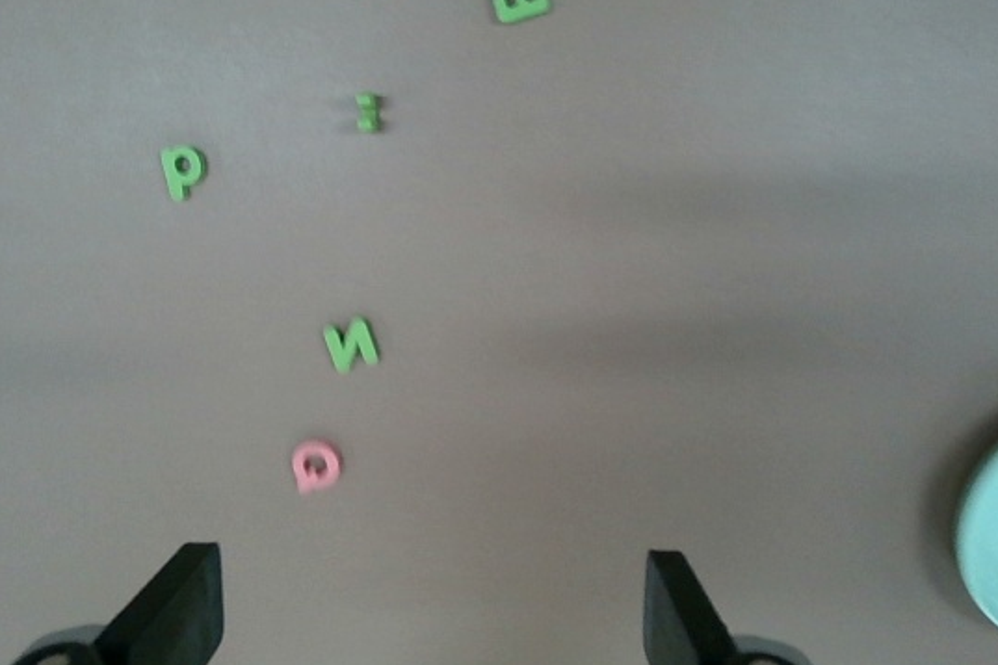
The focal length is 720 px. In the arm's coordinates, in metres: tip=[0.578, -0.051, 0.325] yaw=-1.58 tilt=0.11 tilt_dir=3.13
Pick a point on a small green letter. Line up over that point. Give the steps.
Small green letter: at (183, 164)
Spot straight below the gripper: (464, 307)
Error right in the image: about -0.182 m
Error up in the image: about 0.098 m
Image right, in the arm's axes = (cos(yaw), sin(yaw)) = (cos(-1.58), sin(-1.58)) = (-0.009, -1.000)
Image up, in the arm's axes = (-sin(yaw), cos(yaw)) = (1.000, -0.009)
Move = error right * image right + error up * image up = -0.182 * (-0.009, -1.000) + 0.098 * (1.000, -0.009) = (0.100, 0.181) m
Target = tip + move = (0.578, -0.051) + (0.100, 0.181) = (0.678, 0.130) m
Length of the move = sqrt(0.100^2 + 0.181^2) = 0.207 m
Lined up before moving (within 0.02 m)? 0.207 >= 0.02, so no
